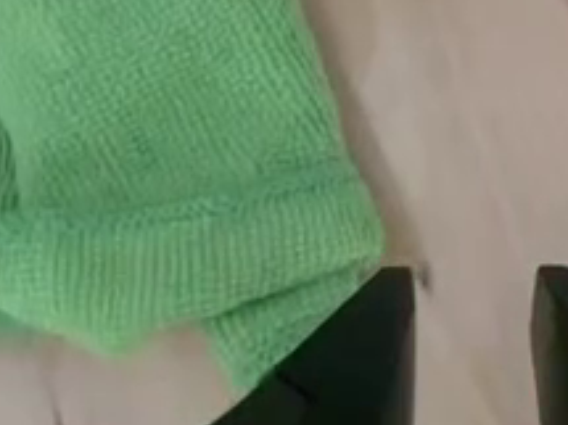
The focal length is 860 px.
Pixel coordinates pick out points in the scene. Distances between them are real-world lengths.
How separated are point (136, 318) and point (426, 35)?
8.1 cm

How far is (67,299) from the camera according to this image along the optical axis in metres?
0.15

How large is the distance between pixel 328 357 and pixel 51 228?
91 millimetres

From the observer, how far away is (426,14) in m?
0.18

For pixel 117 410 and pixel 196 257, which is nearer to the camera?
pixel 196 257

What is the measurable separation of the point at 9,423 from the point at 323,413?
0.15 m

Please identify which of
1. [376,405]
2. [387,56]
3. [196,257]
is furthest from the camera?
[387,56]

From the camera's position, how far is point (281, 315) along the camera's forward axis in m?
0.16

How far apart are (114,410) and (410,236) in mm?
74

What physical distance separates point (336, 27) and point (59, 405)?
0.334ft

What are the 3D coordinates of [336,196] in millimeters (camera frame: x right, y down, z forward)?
(10, -3, 160)

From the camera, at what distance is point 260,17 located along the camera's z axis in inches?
6.67

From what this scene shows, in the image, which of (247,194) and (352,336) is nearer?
(352,336)

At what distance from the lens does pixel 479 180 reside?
16.9cm

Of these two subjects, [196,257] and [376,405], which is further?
[196,257]

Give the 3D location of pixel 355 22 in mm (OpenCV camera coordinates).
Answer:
(16, -41, 182)

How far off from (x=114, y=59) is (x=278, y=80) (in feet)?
0.10

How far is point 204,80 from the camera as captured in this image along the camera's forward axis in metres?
0.17

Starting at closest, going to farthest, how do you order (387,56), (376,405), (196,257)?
(376,405) → (196,257) → (387,56)

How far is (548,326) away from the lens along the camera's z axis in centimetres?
9.0

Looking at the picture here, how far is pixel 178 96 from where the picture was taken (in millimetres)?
167

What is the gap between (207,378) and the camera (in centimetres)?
18.4

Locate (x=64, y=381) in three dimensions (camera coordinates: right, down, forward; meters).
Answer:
(-0.047, 0.037, 0.195)
